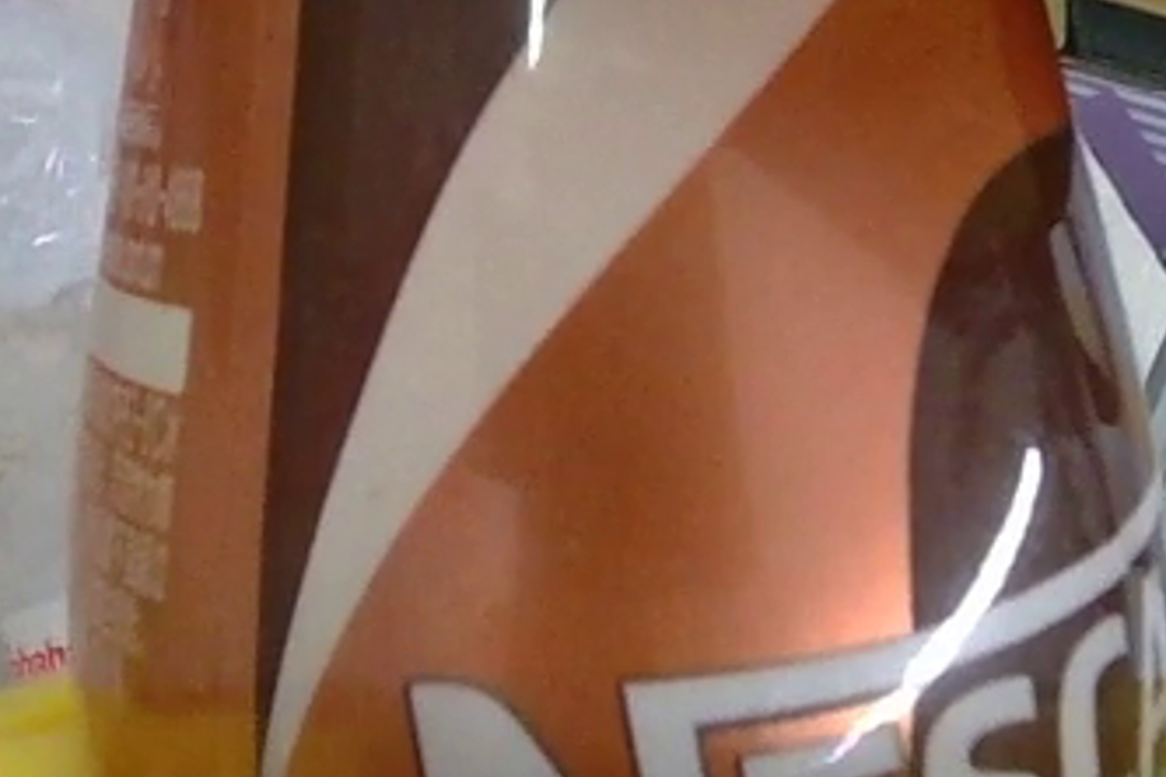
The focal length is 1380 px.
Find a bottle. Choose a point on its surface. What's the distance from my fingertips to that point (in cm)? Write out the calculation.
Where the fingertips would meet: at (642, 727), depth ≈ 9.3 cm
Bottle: at (625, 607), depth ≈ 5.6 cm
Ahead = object depth - fingertip depth = 5.6 - 9.3 = -3.7 cm
Right of the fingertips ≈ -0.1 cm
Down from the fingertips ≈ -1.9 cm
Distance = sqrt(ahead^2 + right^2 + down^2) = sqrt((-3.7)^2 + (-0.1)^2 + (-1.9)^2) = 4.2 cm
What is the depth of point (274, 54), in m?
0.059
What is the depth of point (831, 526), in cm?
5.7
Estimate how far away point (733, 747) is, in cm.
5.6
